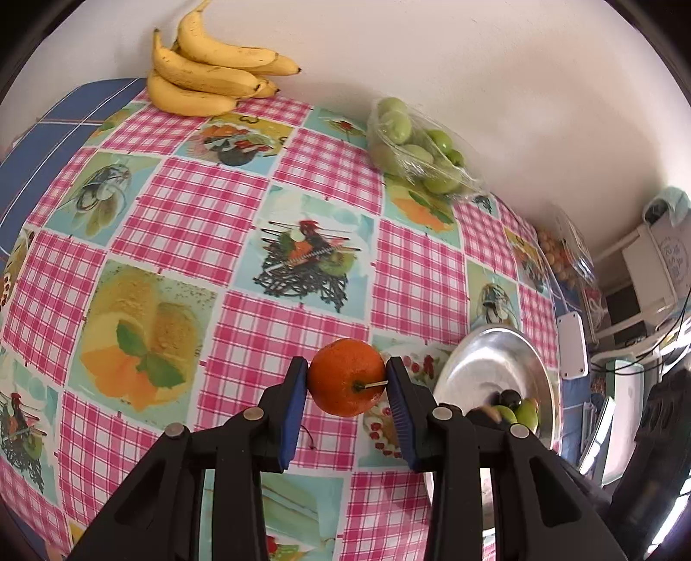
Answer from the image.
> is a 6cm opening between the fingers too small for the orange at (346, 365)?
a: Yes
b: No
b
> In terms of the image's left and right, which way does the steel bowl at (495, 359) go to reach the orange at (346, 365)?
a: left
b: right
a
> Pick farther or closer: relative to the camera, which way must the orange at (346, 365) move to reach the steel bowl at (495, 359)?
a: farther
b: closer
a
